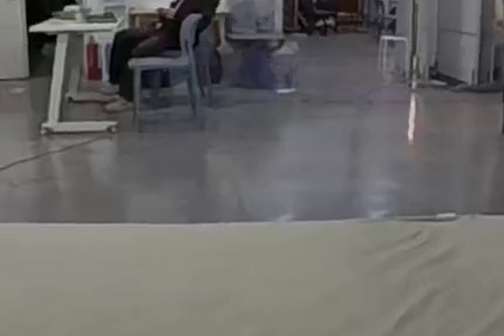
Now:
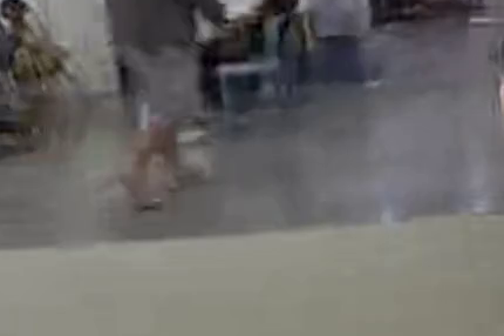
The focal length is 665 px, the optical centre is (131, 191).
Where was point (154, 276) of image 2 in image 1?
[76, 258]
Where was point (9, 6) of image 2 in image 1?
out of view
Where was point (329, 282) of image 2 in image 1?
[258, 275]
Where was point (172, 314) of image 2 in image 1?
[99, 297]
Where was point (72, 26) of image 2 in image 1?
out of view
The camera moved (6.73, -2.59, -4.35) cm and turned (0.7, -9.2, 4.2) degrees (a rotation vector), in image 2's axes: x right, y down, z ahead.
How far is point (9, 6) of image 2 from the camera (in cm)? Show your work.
Match in image 1: out of view, so can't triangulate
Estimated depth ≈ 600.4 cm
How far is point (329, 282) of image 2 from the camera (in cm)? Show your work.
Match in image 1: (258, 275)
Lens distortion: too large to triangulate
Estimated depth ≈ 120.8 cm
